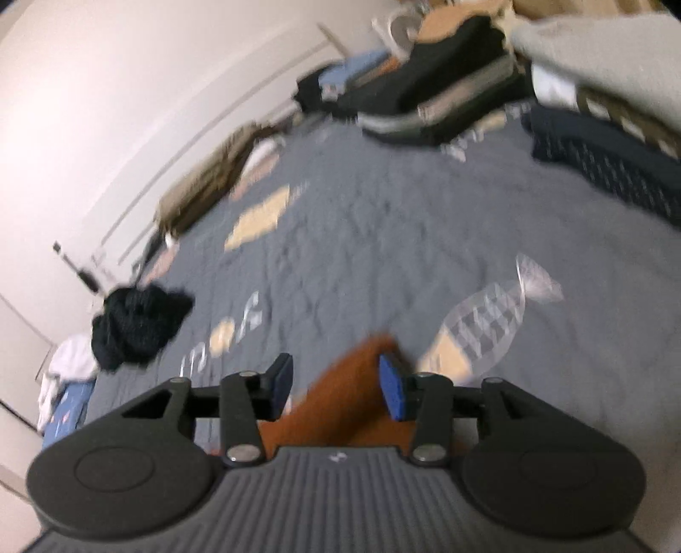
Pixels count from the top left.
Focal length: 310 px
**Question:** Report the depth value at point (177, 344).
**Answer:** 21 in

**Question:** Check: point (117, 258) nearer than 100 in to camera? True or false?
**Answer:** true

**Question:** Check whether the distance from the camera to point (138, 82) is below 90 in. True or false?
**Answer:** true

